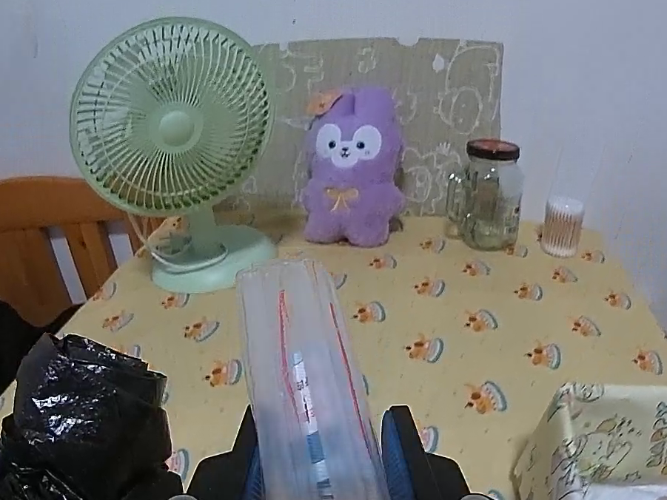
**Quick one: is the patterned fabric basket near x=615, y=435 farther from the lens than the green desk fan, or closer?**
closer

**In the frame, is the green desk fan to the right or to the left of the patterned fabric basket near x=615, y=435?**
left

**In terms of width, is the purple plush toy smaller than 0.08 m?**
no

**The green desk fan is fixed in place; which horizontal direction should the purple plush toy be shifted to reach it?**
left

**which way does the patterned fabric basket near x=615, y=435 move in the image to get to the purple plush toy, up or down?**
up

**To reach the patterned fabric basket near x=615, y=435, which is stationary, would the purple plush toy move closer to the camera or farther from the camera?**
closer

